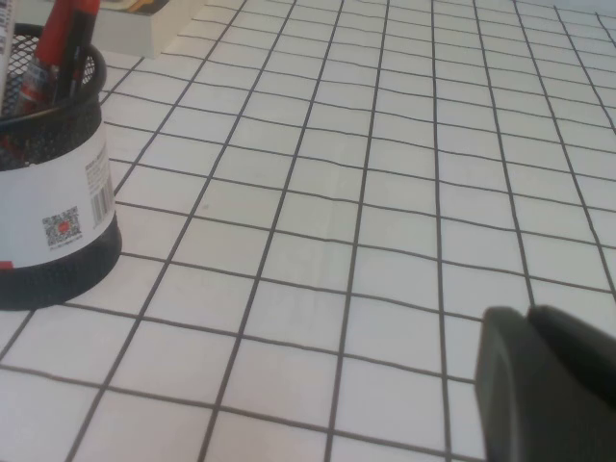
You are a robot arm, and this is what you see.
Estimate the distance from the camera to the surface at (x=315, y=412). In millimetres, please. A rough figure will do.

Around 243 millimeters.

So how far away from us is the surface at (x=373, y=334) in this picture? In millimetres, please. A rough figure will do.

It's roughly 277 millimeters from the lens.

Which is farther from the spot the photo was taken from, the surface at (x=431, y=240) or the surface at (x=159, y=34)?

I think the surface at (x=159, y=34).

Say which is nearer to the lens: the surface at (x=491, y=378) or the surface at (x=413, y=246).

The surface at (x=491, y=378) is closer.

